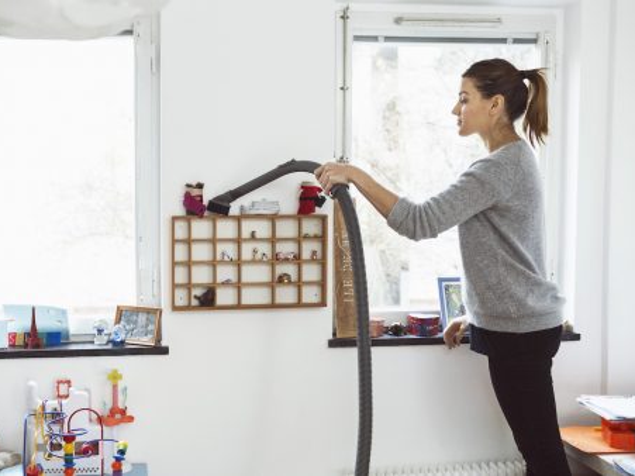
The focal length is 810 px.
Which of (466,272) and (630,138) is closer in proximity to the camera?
(466,272)

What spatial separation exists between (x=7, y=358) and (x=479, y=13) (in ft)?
6.05

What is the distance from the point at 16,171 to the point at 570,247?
1.80 metres

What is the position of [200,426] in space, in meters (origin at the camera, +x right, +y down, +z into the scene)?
(-0.36, 0.58, 2.49)

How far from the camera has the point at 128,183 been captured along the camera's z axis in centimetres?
253

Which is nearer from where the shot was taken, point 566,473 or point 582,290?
point 566,473

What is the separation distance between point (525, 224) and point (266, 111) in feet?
2.80

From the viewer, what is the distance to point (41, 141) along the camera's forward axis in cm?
248

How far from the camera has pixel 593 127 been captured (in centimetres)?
270

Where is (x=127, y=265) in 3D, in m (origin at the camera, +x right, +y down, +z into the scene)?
(-0.60, 0.09, 2.54)

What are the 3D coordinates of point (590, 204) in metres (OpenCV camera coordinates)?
(0.90, -0.11, 2.71)

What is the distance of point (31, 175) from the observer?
2481mm

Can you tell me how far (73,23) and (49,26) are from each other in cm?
3

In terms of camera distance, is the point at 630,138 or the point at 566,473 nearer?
the point at 566,473

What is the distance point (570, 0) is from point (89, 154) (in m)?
1.63

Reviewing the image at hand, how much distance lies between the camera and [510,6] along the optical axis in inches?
107

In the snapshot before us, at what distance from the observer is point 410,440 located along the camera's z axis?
104 inches

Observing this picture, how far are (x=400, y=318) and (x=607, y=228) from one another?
2.44ft

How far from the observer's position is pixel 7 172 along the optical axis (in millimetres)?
2469

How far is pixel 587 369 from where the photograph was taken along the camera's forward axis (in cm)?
275

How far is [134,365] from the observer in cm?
243
